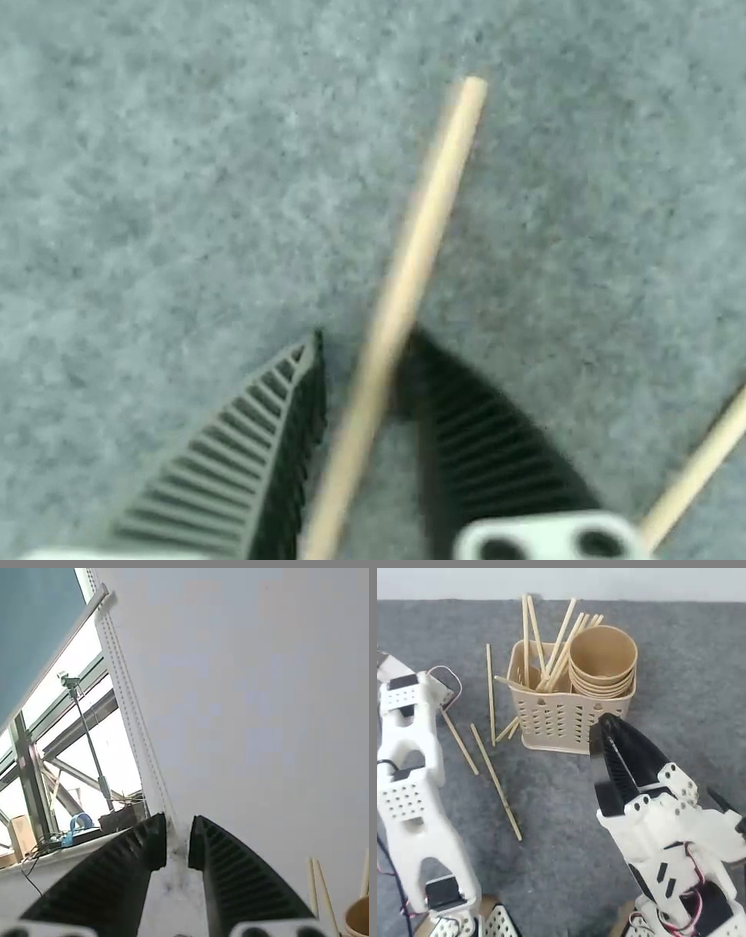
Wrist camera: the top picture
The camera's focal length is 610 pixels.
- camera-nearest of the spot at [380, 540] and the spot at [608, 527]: the spot at [608, 527]
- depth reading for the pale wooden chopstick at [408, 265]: 5 inches
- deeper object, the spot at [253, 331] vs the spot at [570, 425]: the spot at [570, 425]
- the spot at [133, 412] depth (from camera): 4 inches
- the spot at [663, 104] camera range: 5 inches
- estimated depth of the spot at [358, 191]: 5 inches
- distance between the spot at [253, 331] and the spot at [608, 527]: 3 inches
